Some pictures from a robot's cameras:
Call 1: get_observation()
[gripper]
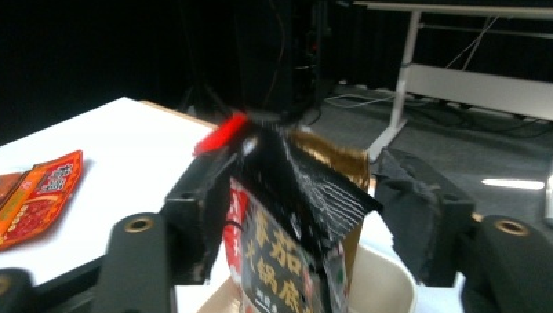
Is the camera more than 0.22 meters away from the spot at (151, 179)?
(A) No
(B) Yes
(B)
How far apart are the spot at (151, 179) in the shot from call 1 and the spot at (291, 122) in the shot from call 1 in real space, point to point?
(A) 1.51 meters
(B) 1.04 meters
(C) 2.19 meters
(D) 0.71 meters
(A)
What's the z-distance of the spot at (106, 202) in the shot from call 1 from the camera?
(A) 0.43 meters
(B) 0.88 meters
(A)
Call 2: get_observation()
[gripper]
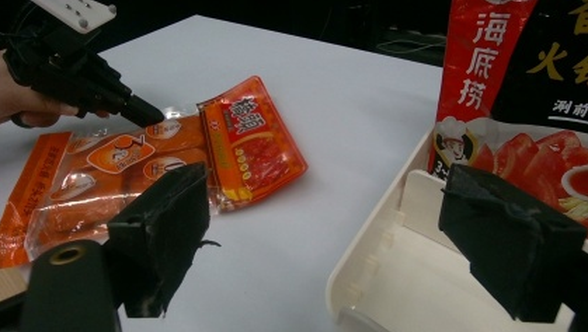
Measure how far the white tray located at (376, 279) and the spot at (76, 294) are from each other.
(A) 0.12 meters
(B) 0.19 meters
(B)
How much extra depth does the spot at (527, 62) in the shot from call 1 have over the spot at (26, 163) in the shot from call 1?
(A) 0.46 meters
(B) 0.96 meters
(B)
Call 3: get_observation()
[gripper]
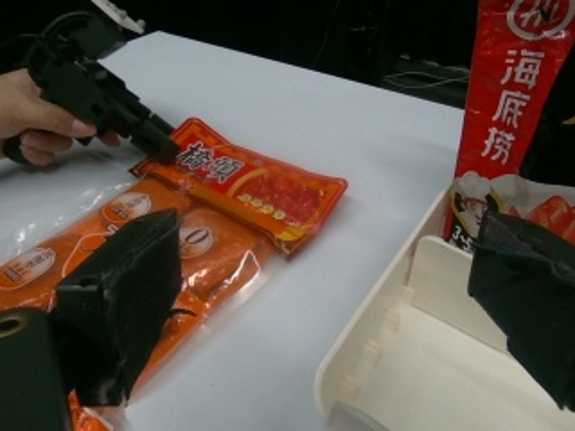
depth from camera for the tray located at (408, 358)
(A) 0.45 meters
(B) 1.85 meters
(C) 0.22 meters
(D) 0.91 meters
(C)
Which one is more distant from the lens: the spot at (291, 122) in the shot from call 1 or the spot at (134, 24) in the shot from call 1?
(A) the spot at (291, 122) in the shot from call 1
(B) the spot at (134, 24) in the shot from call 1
(A)
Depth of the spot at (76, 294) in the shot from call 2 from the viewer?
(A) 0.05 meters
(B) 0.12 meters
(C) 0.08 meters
(A)
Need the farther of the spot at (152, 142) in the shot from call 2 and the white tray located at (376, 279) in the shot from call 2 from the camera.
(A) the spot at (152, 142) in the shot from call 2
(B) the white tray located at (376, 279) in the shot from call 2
(A)
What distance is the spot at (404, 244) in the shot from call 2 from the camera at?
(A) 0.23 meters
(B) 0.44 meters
(A)
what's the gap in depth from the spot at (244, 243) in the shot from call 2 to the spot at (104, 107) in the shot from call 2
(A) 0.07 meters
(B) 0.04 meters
(A)
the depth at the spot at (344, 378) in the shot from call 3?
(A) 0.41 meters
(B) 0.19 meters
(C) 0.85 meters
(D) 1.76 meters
(B)
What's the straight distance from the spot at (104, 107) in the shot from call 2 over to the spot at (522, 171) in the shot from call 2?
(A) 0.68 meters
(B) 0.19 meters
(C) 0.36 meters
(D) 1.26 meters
(C)
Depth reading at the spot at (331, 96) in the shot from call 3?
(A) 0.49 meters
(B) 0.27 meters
(A)
